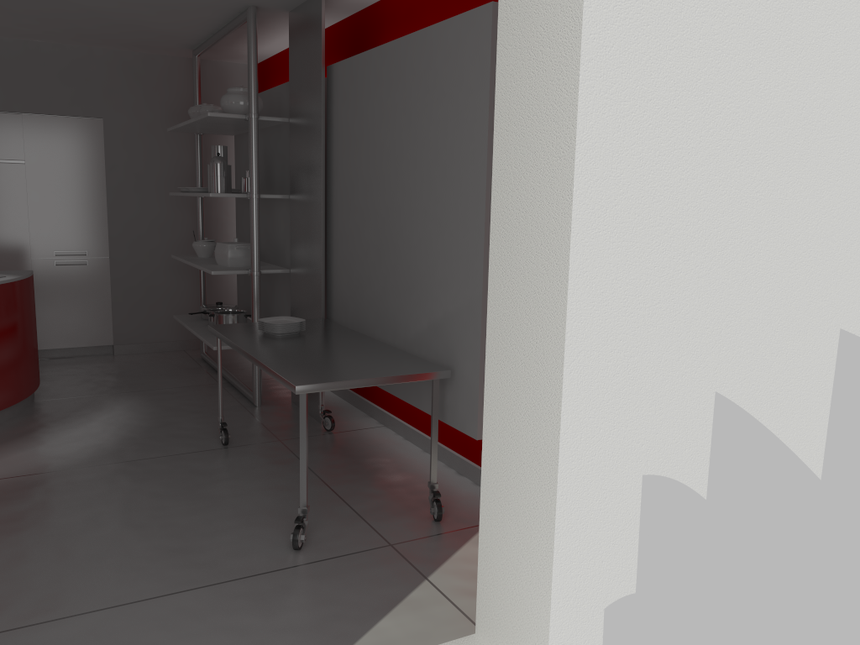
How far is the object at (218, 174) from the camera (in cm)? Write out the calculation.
Edges: (217, 155), (218, 193)
Actual size ≈ 25.8 cm
Size in pixels = √((218 - 217)² + (193 - 155)²) = 38 px
Focal length ≈ 740 px
Depth = focal length × actual size / size in pixels = 740 × 25.8 / 38 = 502.4 cm
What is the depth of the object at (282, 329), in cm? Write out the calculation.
Edges: (259, 328), (305, 327)
Actual size ≈ 25.3 cm
Size in pixels = √((305 - 259)² + (328 - 327)²) = 46 px
Depth = focal length × actual size / size in pixels = 740 × 25.3 / 46 = 407.0 cm
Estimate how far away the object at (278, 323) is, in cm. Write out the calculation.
Edges: (258, 323), (305, 322)
Actual size ≈ 25.5 cm
Size in pixels = √((305 - 258)² + (323 - 322)²) = 47 px
Depth = focal length × actual size / size in pixels = 740 × 25.5 / 47 = 401.5 cm
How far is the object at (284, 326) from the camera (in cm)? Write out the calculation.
Edges: (258, 326), (305, 327)
Actual size ≈ 25.5 cm
Size in pixels = √((305 - 258)² + (327 - 326)²) = 47 px
Depth = focal length × actual size / size in pixels = 740 × 25.5 / 47 = 401.5 cm
